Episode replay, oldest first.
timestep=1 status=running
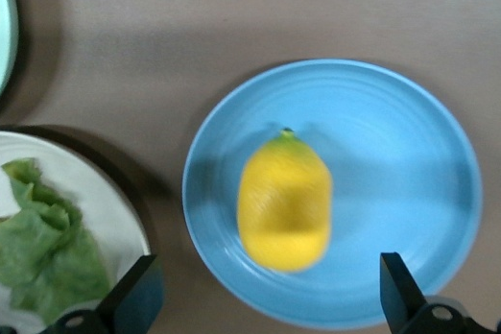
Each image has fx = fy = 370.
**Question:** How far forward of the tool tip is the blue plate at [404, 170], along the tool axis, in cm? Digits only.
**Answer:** 8.8

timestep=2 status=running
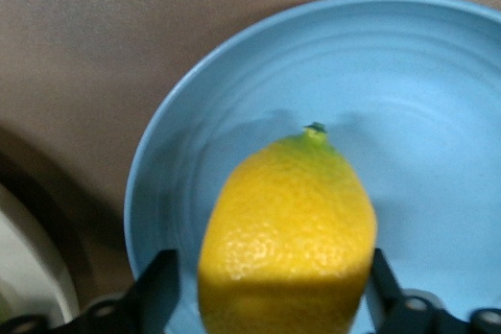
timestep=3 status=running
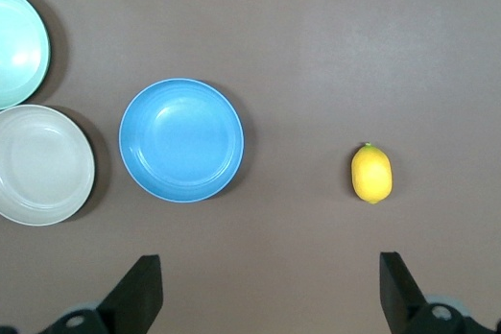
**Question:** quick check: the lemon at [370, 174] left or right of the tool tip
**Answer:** right

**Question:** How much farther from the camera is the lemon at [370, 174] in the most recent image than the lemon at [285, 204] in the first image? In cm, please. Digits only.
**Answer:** 33.1

